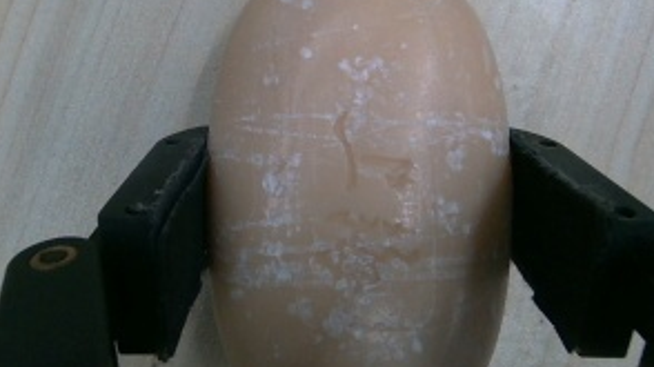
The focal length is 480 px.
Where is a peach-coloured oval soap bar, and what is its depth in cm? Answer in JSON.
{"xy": [361, 176], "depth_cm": 7.4}
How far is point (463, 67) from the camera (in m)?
0.080
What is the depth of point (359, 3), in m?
0.080
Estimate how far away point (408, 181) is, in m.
0.074
